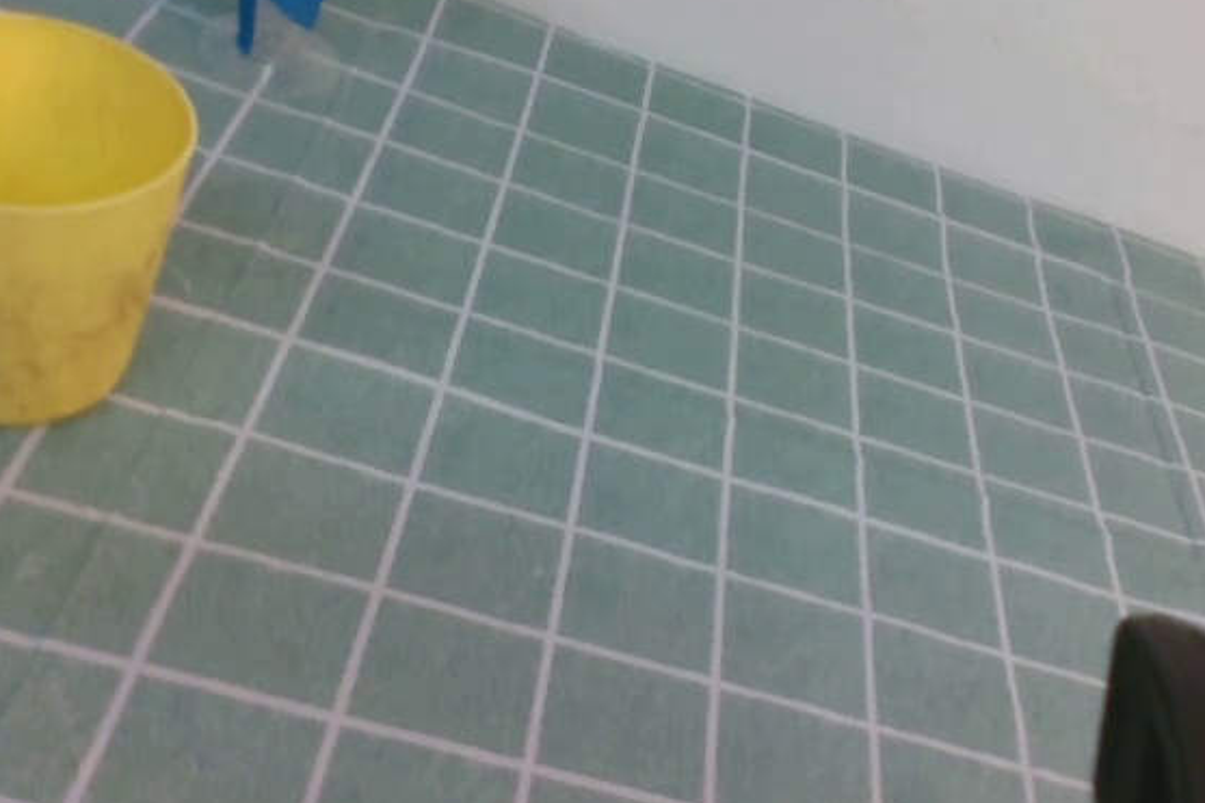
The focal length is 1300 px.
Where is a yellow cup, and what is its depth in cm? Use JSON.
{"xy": [91, 115], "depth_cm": 34.5}
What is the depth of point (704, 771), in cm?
34.1
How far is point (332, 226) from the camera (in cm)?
43.7
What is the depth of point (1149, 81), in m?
0.589
